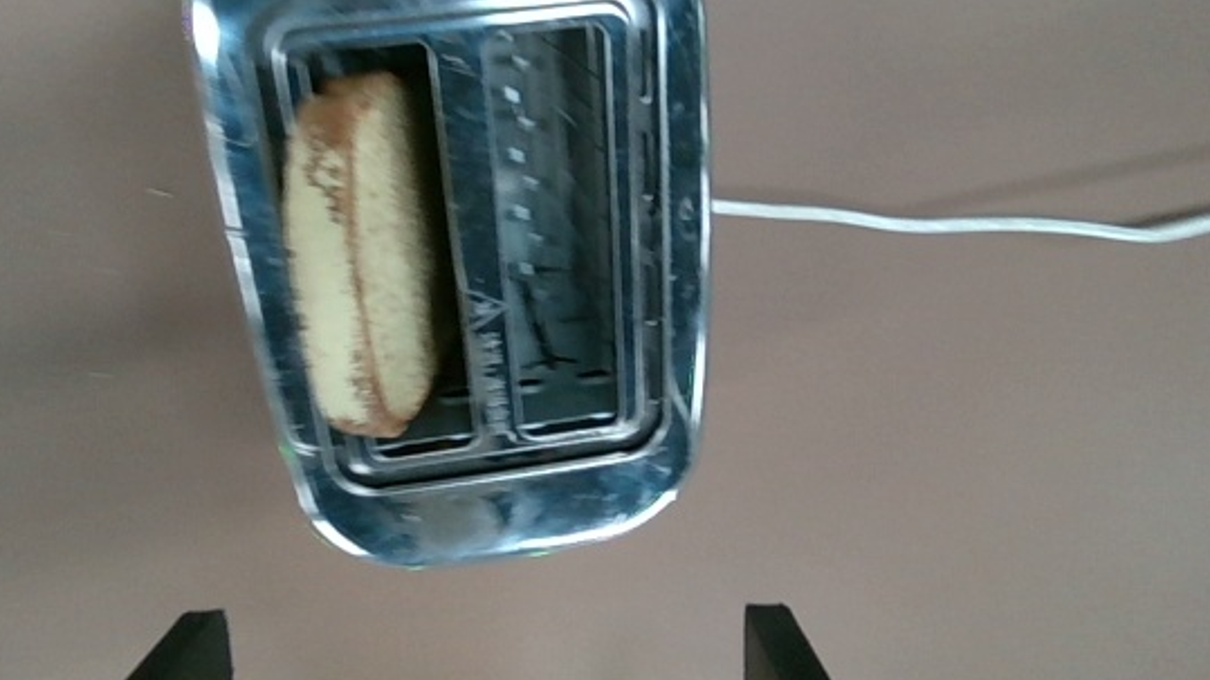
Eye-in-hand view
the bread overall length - 4.2 inches
